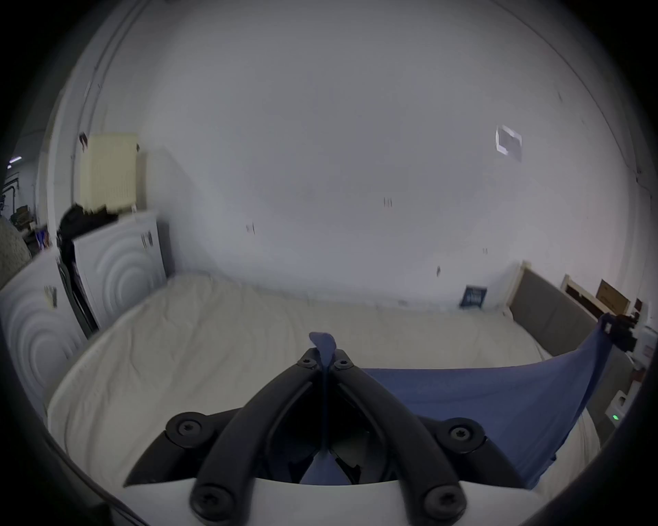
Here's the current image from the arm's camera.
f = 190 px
Prompt: Quick sanity check: the surface at (343,319) more than 2000mm out from the camera? Return JSON.
Response: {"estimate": false}

Prompt: distance camera the surface at (270,277)
Measure in mm. Return JSON.
Response: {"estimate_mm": 918}

Prompt: Work out how far the surface at (209,171) is from the camera's viewpoint. Measure in mm. Return JSON.
Response: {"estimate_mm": 664}

Prompt: What is the true 3D distance from the surface at (209,171) to the surface at (320,325)? Measure in mm. Return JSON.
Response: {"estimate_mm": 796}

Prompt: distance camera the surface at (216,312)
Measure in mm. Return JSON.
Response: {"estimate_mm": 760}

Prompt: Distance of the surface at (270,313) from the lens? Measure in mm. Return JSON.
Response: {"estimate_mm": 800}

